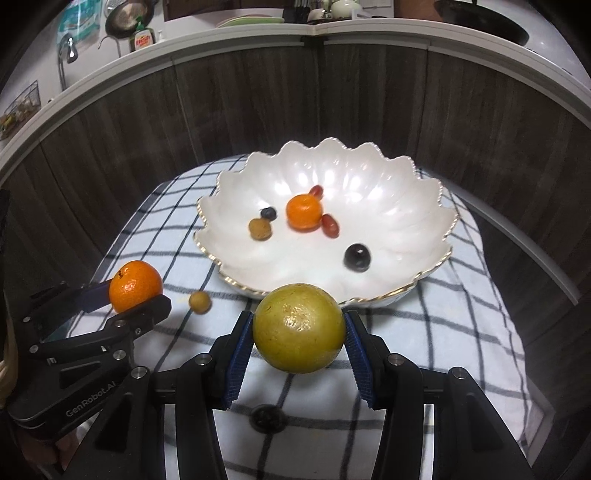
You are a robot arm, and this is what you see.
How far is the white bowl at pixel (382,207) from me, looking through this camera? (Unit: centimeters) about 29.6 centimetres
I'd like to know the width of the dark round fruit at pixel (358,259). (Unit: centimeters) about 2.8 centimetres
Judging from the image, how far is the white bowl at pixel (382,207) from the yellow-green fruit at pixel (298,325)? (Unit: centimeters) about 25.4 centimetres
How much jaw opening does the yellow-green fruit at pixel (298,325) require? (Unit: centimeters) about 4.2 centimetres
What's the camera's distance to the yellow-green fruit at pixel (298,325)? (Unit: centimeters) about 9.2 centimetres
